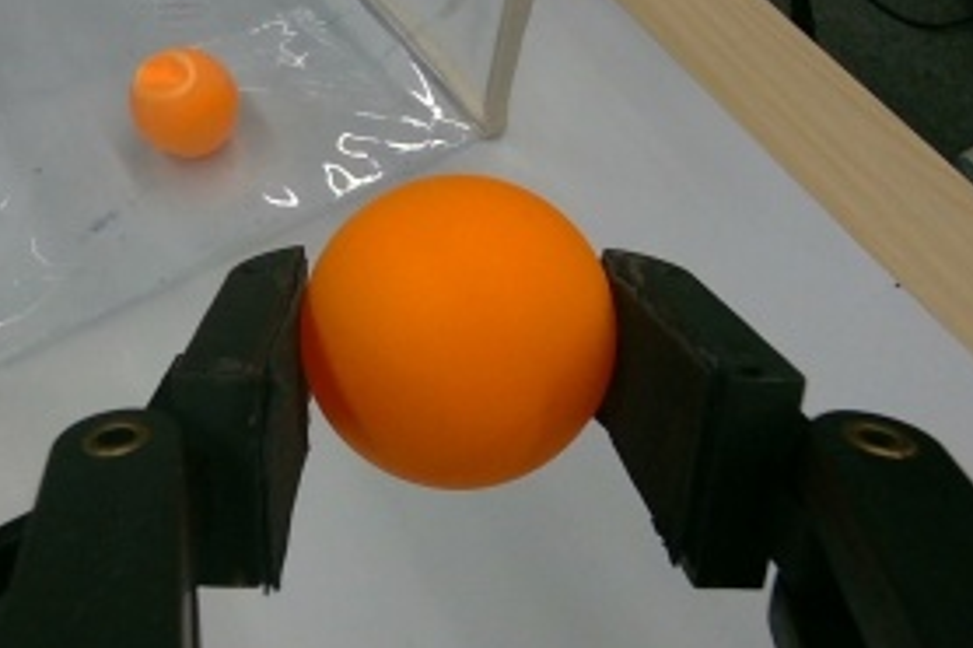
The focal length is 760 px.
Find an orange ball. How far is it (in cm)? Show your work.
Pixel: (183, 89)
Opposite edges: (131, 103), (236, 103)
Span in pixels = 236 - 131 = 105 px
Physical span: about 3.7 cm
Distance from the camera = focal length * physical span / span in pixels = 760 * 3.7 / 105 = 26.8 cm
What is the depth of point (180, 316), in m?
0.269
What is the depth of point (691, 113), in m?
0.334
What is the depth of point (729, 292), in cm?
29.1
